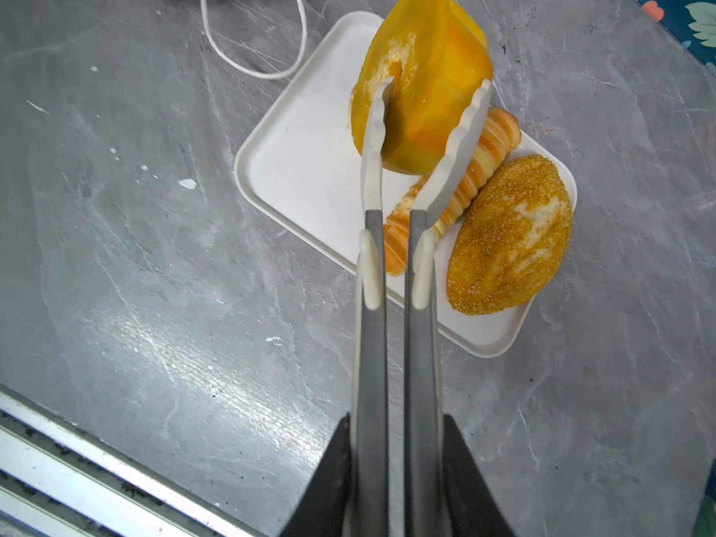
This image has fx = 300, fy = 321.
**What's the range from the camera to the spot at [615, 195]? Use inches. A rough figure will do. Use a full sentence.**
Along the camera's viewing axis, the spot at [615, 195] is 13 inches out.

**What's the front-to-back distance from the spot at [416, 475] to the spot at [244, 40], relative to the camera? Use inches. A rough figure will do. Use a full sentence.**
The extra depth of the spot at [244, 40] over the spot at [416, 475] is 9 inches.

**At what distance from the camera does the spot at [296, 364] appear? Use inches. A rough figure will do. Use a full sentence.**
Relative to the camera, the spot at [296, 364] sits at a depth of 11 inches.

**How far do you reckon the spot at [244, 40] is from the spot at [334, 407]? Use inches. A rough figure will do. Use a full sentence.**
The spot at [244, 40] and the spot at [334, 407] sit about 13 inches from each other.

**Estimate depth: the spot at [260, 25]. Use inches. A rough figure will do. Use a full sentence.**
From the viewpoint of this photo, the spot at [260, 25] is 12 inches away.

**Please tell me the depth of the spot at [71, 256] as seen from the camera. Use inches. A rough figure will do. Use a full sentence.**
As far as I can tell, the spot at [71, 256] is 11 inches from the camera.

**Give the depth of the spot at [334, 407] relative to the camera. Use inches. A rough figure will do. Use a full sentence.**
Relative to the camera, the spot at [334, 407] sits at a depth of 11 inches.

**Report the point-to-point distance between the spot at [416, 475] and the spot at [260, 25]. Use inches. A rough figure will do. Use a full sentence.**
The distance from the spot at [416, 475] to the spot at [260, 25] is 15 inches.

